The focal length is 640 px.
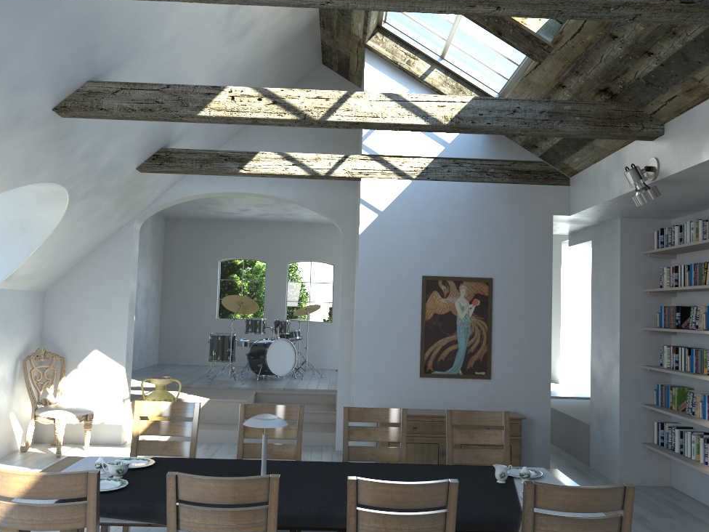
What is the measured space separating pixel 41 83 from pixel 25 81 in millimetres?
154

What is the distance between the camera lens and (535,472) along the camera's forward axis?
389cm

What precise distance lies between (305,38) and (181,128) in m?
1.68

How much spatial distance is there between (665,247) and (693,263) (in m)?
0.35

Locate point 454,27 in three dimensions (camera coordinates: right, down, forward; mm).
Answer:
(929, -2212, 5995)

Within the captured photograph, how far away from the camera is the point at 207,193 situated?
7988 millimetres

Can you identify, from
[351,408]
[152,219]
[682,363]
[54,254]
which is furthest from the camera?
[152,219]

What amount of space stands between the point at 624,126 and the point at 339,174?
2910mm

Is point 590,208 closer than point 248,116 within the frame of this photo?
No

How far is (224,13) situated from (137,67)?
0.87 m

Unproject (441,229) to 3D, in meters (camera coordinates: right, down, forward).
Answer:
(0.91, -0.38, 6.74)

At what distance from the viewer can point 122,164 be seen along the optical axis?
6400mm

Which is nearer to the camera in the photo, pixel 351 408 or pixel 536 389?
pixel 351 408

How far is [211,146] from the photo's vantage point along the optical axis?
25.5ft

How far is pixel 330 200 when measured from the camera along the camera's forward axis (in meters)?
8.01

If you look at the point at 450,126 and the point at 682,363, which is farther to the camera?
the point at 682,363

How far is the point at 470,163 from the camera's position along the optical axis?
6.81 m

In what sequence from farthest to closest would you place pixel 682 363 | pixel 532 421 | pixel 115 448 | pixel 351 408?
pixel 115 448 → pixel 532 421 → pixel 682 363 → pixel 351 408

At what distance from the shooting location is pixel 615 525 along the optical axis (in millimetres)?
2711

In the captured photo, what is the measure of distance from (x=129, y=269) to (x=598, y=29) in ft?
19.3

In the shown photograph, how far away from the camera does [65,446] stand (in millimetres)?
7553

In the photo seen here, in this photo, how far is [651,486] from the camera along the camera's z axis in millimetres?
6590

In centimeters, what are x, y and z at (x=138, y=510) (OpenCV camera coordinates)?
(-103, 116, 305)
